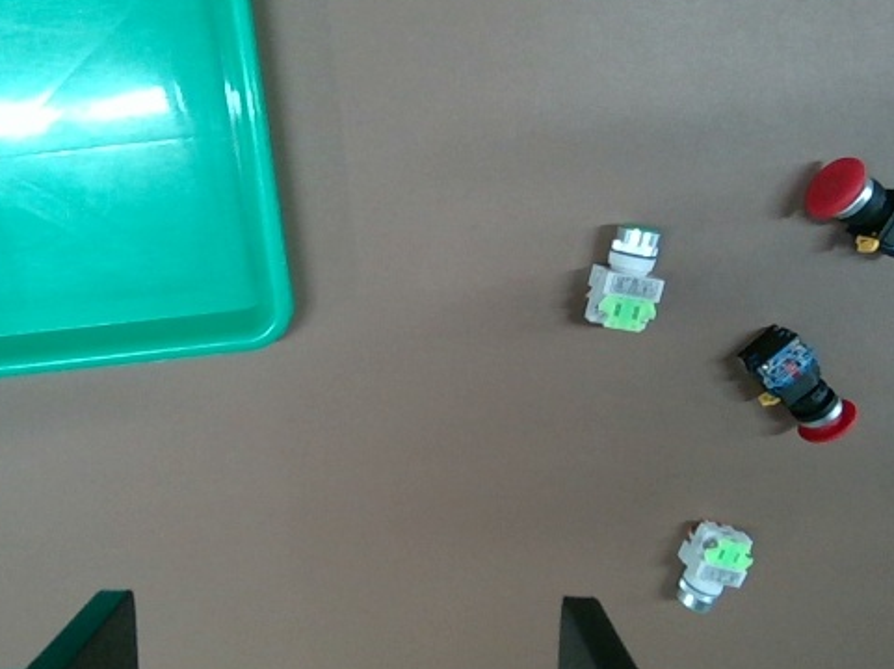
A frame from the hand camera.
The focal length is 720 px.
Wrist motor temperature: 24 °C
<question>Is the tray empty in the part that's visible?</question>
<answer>Yes, it looks empty.</answer>
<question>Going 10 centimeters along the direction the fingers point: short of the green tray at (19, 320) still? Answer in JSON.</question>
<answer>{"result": true}</answer>
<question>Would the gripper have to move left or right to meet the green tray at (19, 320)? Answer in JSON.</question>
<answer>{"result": "left"}</answer>
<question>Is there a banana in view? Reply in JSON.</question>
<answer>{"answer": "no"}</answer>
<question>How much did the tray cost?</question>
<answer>Can't tell from the photo.</answer>
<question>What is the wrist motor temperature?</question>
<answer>The wrist motor temperature is 24 °C.</answer>
